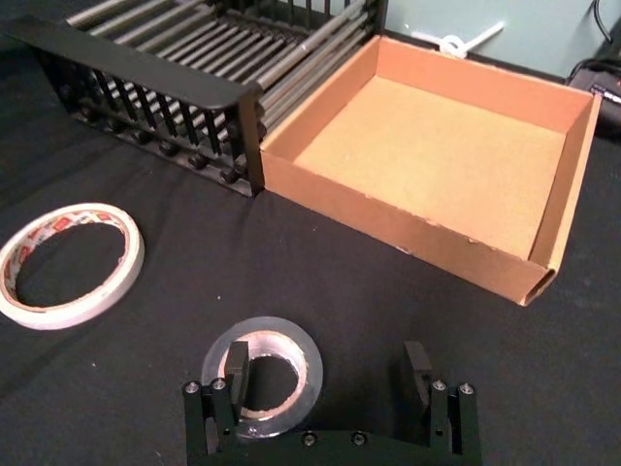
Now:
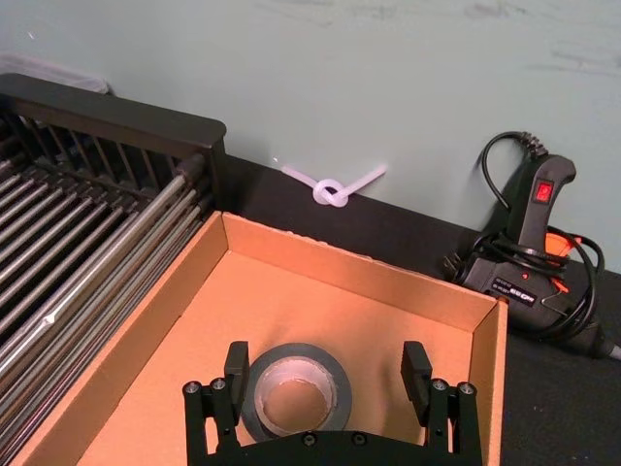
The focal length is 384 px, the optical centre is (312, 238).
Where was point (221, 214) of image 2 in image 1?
[380, 37]
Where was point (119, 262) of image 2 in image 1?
[327, 39]
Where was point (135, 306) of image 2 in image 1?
[325, 81]
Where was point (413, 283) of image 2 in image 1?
[525, 88]
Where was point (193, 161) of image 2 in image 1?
out of view
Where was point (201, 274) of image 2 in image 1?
[359, 82]
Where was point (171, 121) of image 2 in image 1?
out of view
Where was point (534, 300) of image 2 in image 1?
out of view
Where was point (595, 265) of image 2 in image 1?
out of view
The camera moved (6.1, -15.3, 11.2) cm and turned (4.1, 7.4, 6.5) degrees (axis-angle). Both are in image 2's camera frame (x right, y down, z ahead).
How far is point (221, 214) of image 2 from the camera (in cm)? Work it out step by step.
Match in image 1: (380, 37)
Lens distortion: small
With the camera's turn undone = (380, 37) rotated by (-4.1, -7.4, -6.5) degrees = (308, 69)
Disparity in y = 69 - 214 = -145 px
Pixels from centre = 69 - 238 = -169 px
Depth = (focal length * move down - pixels from centre * move ahead) / disparity = (384 * (-15.3) - (-169) * 11.2) / (-145) = (-5875.2 - (-1892.8)) / (-145) = -3982.4 / (-145) = 27.5 cm
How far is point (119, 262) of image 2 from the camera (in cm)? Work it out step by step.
Match in image 1: (327, 39)
Lens distortion: small
With the camera's turn undone = (327, 39) rotated by (-4.1, -7.4, -6.5) degrees = (257, 74)
Disparity in y = 74 - 262 = -188 px
Pixels from centre = 74 - 238 = -164 px
Depth = (focal length * move down - pixels from centre * move ahead) / disparity = (384 * (-15.3) - (-164) * 11.2) / (-188) = (-5875.2 - (-1836.8)) / (-188) = -4038.4 / (-188) = 21.5 cm
